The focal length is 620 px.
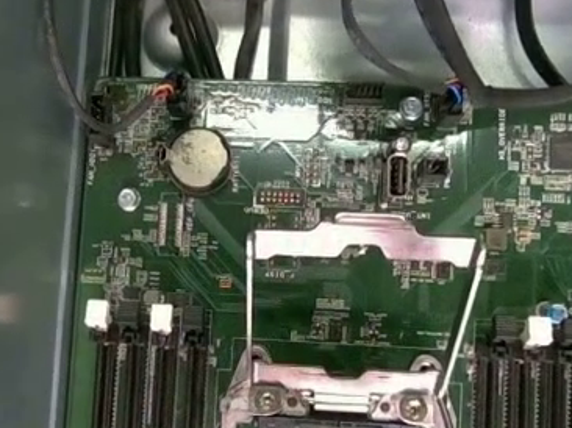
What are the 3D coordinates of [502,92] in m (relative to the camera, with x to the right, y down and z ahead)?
(0.069, -0.038, 0.208)

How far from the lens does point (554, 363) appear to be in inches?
7.78

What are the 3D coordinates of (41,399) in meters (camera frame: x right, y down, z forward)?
(-0.076, 0.058, 0.183)

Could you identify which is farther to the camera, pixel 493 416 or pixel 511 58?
pixel 511 58

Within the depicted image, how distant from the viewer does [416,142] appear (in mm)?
217

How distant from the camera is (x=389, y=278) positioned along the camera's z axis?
0.208 meters

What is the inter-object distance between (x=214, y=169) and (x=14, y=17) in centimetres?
7.5

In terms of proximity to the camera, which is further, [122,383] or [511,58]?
[511,58]

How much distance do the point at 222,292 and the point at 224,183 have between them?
3.8 centimetres

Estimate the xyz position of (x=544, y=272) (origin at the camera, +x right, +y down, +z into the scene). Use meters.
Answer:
(0.085, 0.020, 0.209)

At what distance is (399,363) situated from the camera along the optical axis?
0.666ft

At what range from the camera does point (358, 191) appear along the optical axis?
0.214m

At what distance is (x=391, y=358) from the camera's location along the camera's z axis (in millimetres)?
203

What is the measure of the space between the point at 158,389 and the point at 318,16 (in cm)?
14.9

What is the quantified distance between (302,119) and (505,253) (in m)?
0.082

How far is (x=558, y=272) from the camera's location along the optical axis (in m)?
0.209

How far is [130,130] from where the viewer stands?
218 mm

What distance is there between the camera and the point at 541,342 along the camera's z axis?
0.188 meters

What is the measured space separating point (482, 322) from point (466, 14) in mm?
114

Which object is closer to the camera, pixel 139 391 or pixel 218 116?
pixel 139 391
